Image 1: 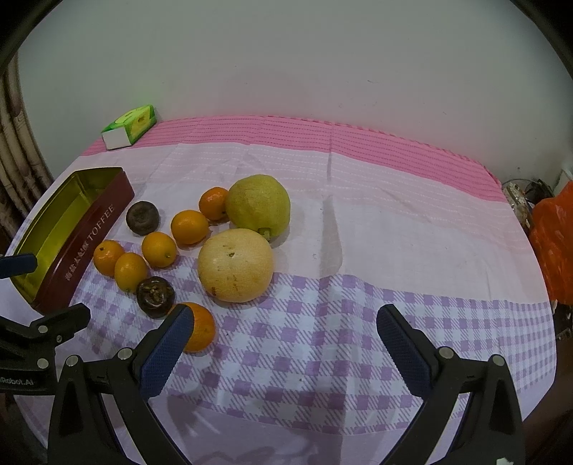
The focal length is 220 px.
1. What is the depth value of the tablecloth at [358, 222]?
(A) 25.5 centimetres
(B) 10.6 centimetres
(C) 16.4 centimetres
A
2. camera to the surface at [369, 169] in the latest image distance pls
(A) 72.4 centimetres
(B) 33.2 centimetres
B
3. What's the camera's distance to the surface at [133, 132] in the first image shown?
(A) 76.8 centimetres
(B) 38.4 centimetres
B
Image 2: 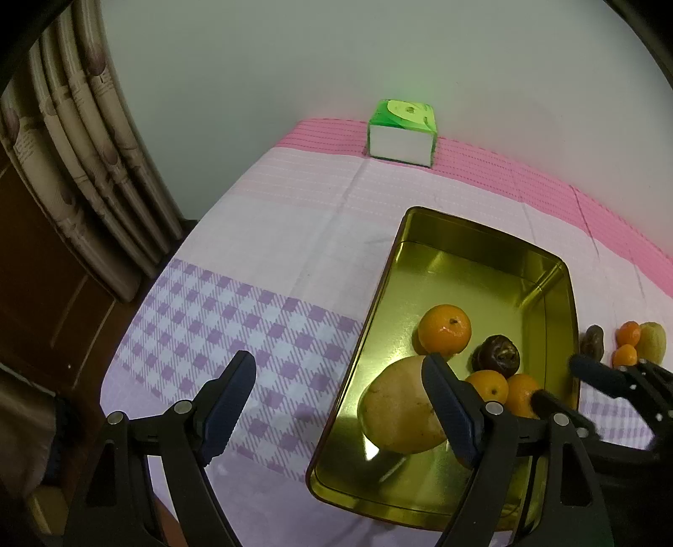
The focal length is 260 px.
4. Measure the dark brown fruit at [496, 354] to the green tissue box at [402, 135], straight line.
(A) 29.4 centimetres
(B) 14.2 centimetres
A
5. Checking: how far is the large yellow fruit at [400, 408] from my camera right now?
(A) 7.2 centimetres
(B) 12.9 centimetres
B
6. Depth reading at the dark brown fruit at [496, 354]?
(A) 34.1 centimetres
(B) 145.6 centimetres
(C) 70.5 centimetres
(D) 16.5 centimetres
D
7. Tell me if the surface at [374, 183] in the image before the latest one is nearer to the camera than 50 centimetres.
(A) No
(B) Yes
B
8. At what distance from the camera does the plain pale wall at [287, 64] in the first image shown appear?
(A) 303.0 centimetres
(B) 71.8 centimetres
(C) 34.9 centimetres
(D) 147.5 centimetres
C
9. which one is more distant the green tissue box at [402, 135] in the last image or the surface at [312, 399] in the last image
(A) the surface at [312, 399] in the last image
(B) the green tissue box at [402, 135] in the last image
B
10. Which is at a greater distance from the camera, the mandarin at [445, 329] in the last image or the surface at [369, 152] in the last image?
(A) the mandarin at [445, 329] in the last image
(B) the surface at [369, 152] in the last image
B
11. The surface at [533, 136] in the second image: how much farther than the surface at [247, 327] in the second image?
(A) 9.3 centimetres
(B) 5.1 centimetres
A
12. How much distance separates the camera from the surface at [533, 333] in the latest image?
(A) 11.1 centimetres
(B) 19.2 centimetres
B
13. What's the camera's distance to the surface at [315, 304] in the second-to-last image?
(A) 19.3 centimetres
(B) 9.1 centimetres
A
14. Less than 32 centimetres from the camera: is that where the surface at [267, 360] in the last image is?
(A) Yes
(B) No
A
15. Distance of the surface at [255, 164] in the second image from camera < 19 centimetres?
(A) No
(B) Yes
A
